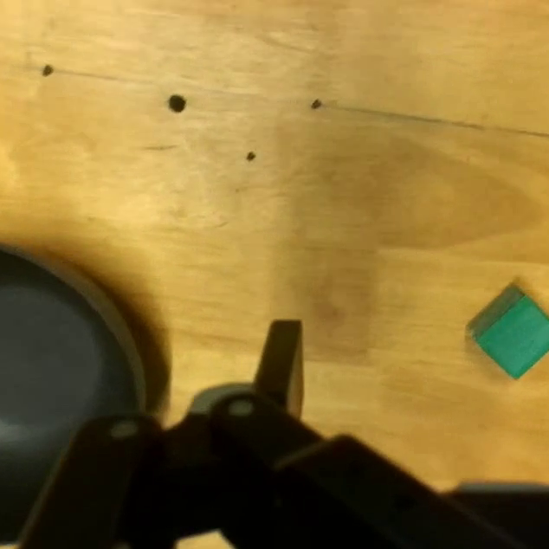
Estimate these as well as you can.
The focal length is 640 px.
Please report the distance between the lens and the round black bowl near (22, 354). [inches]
Maybe 14.8 inches.
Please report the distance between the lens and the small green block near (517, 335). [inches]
Maybe 13.7 inches.
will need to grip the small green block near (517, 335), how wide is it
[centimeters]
Around 4.0 centimeters, I'd say.
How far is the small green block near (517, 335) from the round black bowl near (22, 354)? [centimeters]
Straight line: 28.8 centimeters.
